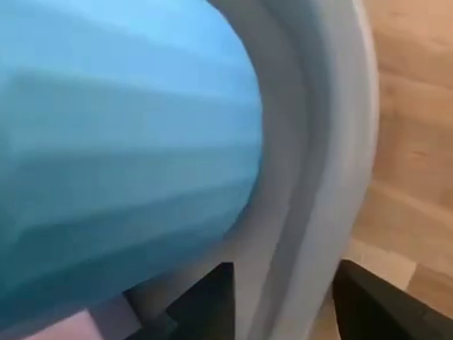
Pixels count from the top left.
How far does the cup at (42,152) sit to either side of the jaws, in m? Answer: left: 0.043
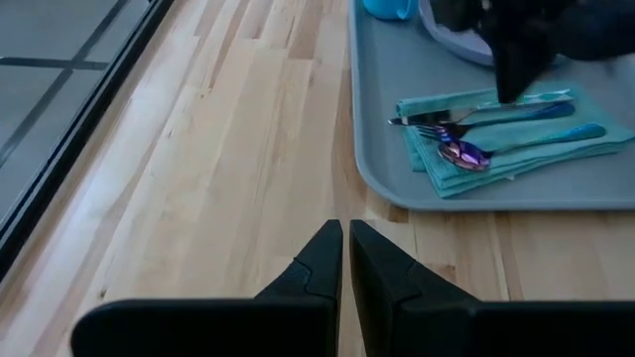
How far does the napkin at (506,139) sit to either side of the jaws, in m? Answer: right: 0.202
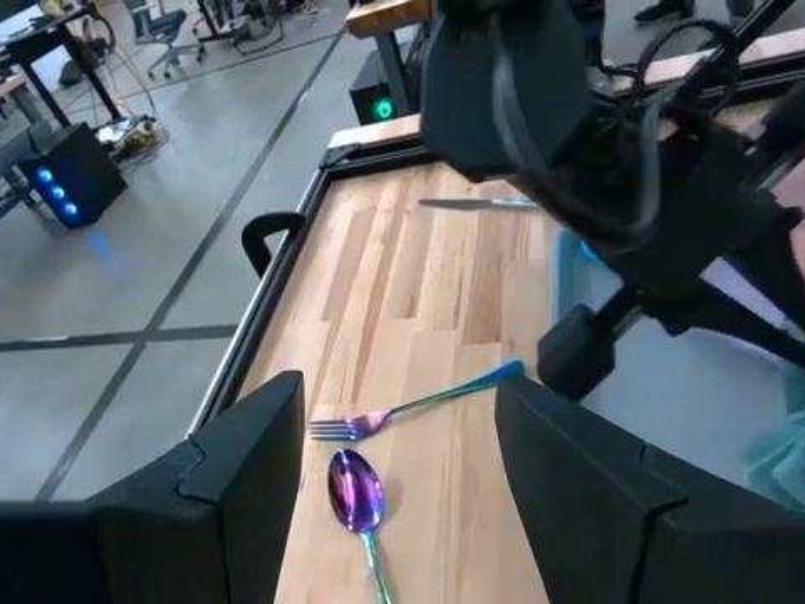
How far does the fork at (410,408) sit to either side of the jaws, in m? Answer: right: 0.035
